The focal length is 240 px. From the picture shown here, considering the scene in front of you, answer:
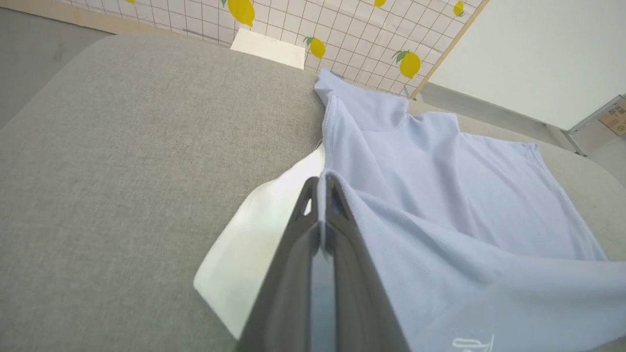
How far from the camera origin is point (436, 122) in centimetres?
32.1

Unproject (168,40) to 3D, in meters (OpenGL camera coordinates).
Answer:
(-0.181, 0.160, -0.301)

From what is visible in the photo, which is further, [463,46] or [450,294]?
[463,46]

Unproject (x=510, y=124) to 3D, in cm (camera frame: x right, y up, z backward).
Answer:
(99.6, 21.2, -116.8)

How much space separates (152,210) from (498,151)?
44.3 centimetres

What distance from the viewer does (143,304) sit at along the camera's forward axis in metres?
0.142

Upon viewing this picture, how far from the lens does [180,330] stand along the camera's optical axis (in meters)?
0.141

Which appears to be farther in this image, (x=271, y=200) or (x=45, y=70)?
(x=45, y=70)

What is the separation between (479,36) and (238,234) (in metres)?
1.137

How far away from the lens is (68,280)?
0.138 m

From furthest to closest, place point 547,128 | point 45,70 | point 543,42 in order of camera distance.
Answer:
point 547,128
point 543,42
point 45,70

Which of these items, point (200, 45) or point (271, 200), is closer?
point (271, 200)

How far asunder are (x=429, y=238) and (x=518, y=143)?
1.113ft

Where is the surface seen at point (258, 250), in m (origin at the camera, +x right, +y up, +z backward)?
(-0.038, -0.060, -0.172)

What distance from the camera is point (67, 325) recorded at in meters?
0.127

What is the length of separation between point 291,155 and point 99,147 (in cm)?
15.9

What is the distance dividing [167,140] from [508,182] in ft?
1.360

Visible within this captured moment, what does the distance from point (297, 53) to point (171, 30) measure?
38.5 cm

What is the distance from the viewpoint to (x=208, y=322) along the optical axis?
0.481 ft

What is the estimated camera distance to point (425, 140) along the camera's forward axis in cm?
30.2

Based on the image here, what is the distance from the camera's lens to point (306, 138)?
25.6 centimetres

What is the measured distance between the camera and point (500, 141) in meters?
0.377

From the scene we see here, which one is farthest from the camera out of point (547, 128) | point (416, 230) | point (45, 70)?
point (547, 128)
